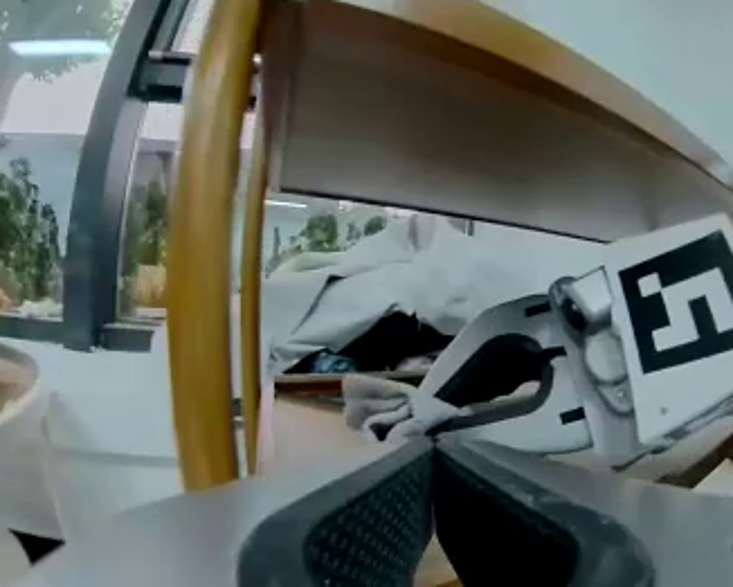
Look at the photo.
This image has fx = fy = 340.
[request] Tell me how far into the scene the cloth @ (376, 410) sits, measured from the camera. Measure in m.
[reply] approx. 0.18 metres
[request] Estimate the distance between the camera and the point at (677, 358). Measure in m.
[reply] approx. 0.10 metres
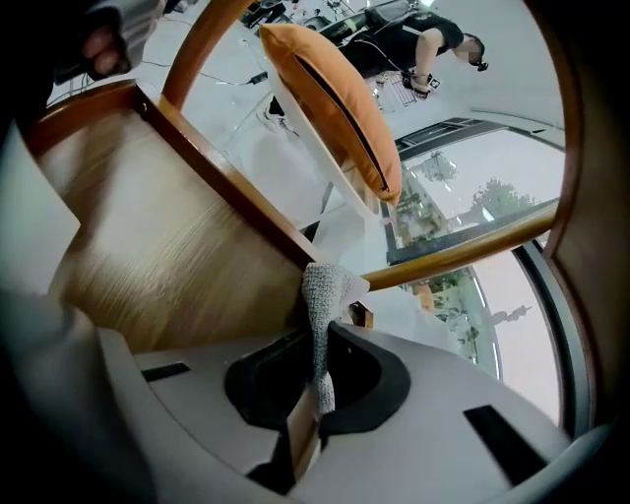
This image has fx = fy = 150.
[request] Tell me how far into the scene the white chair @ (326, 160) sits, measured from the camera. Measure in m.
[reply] approx. 0.25 metres
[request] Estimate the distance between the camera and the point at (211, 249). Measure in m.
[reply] approx. 0.07 metres
